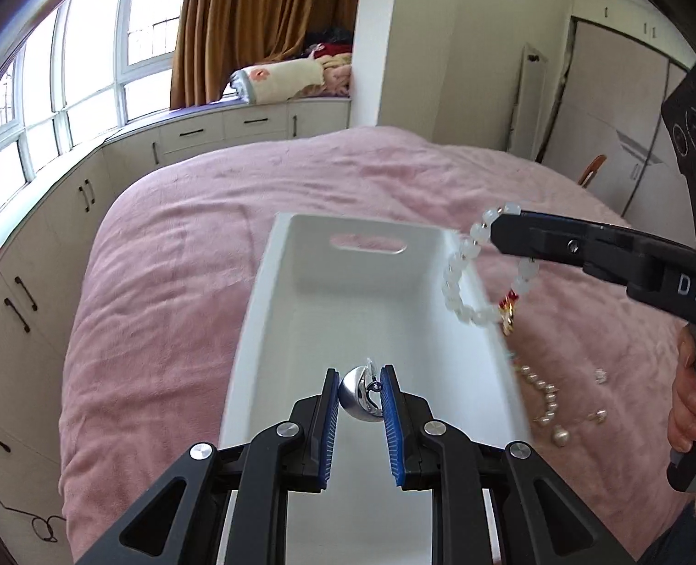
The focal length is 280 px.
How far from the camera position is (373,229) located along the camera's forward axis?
0.28 m

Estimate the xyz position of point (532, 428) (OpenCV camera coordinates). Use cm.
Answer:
(19.8, 15.2, 22.3)

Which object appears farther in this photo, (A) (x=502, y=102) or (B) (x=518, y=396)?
(A) (x=502, y=102)

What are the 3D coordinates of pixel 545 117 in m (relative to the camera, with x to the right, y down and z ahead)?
(1.664, -1.471, 1.663)

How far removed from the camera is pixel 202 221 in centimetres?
40.3

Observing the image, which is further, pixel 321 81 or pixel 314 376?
pixel 321 81

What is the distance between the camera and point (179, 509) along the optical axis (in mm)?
40

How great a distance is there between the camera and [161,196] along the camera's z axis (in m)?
0.45

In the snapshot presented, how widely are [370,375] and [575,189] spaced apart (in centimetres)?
133.9

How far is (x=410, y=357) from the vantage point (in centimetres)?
28.0

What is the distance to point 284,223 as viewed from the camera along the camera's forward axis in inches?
10.06

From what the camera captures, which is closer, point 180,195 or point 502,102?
point 180,195

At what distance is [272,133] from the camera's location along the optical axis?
1384 millimetres

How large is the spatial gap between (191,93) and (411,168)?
1.70 metres

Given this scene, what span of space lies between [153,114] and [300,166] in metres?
1.77

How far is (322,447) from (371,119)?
1.52 metres

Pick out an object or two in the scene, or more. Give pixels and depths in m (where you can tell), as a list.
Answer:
- bedspread (178, 246): 0.356 m
- pearl strand (552, 406)
- white bead bracelet (453, 283)
- white rectangular bin (270, 283): 0.201 m

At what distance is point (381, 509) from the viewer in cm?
17.3
